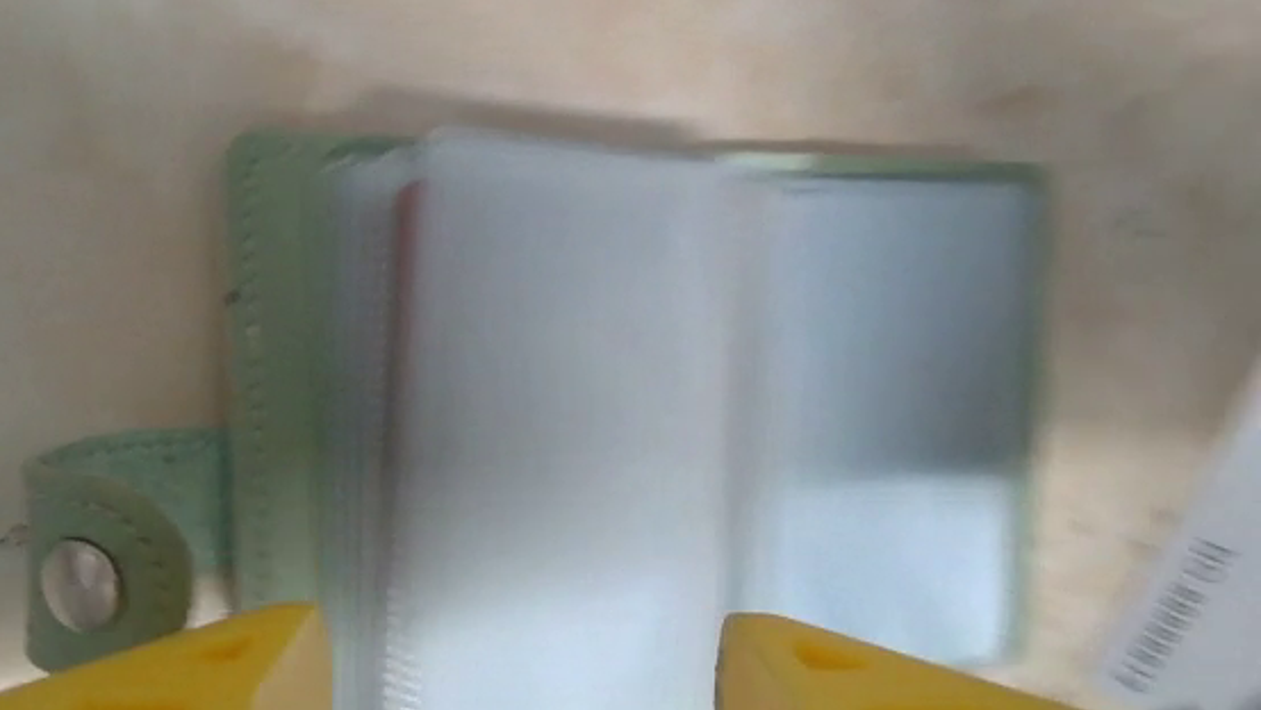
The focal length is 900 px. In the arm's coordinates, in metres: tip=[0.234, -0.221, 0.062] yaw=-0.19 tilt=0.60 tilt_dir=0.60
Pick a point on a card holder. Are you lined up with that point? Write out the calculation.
Card holder: pixel (875, 433)
Going straight down, the gripper lands at: (403, 550)
Error right in the image ≈ 0.090 m
Error up in the image ≈ 0.011 m
Image right, in the arm's axes = (cos(yaw), sin(yaw)) = (cos(-0.19), sin(-0.19)) = (0.982, -0.189)
Image up, in the arm's axes = (-sin(yaw), cos(yaw)) = (0.189, 0.982)
Move = error right · image right + error up · image up = 0.090 · (0.982, -0.189) + 0.011 · (0.189, 0.982) = (0.090, -0.006) m
Target = tip + move = (0.234, -0.221) + (0.090, -0.006) = (0.324, -0.227) m
Distance to move = √(0.090² + (-0.006)²) = 0.090 m
Lined up (within 0.02 m)? 0.090 ≥ 0.02, so no
